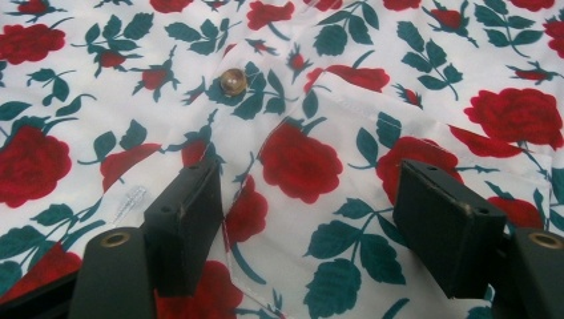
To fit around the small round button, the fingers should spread 1.3 cm.
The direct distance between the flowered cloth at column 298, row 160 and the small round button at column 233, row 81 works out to 5.3 cm.
